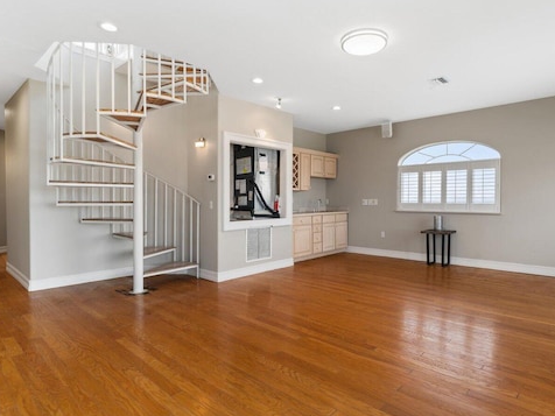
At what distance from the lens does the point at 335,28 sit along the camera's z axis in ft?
9.44

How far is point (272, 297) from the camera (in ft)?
13.3

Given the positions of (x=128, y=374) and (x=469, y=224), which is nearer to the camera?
(x=128, y=374)

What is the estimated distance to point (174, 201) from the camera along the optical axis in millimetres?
5419

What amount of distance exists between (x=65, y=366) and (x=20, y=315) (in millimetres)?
1595

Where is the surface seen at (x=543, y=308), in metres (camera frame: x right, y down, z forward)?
(2.94, 1.10, 3.39)

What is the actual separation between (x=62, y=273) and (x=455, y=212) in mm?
6370

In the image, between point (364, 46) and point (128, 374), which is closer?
point (128, 374)

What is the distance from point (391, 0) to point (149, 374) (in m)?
3.25

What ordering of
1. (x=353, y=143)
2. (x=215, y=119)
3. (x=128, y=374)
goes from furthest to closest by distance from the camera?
(x=353, y=143)
(x=215, y=119)
(x=128, y=374)

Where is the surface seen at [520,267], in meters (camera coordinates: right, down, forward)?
(3.99, 0.97, 5.06)

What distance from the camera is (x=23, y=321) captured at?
3430mm

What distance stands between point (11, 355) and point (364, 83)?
4582 millimetres

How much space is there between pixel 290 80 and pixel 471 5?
7.57ft

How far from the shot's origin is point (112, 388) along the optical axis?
2170 millimetres

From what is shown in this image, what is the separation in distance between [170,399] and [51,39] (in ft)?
11.3

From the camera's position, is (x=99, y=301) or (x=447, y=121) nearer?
(x=99, y=301)

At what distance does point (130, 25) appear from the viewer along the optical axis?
9.70 ft

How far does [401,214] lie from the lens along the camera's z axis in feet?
21.3

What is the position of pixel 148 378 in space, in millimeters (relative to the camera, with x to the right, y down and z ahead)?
(-847, 1132, 2277)

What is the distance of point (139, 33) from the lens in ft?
10.1

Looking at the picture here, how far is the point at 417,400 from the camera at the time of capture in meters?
1.91

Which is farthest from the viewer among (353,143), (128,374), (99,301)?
(353,143)
